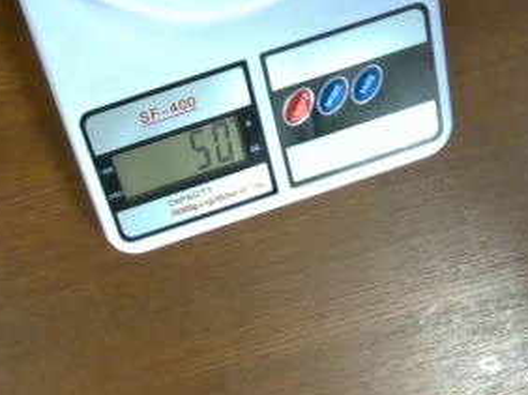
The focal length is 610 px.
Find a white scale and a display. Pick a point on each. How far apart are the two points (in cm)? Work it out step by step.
White scale: pixel (244, 60), depth: about 23.3 cm
Display: pixel (199, 152), depth: about 24.4 cm
Difference in the image plane: about 3.7 cm
Depth difference = 24.4 - 23.3 = 1.1 cm
Straight-line distance = sqrt(difference in the image plane^2 + depth difference^2) = sqrt(3.7^2 + 1.1^2) = 3.9 cm
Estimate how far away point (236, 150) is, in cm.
24.6
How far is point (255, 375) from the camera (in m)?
0.293
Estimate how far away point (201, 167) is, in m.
0.246
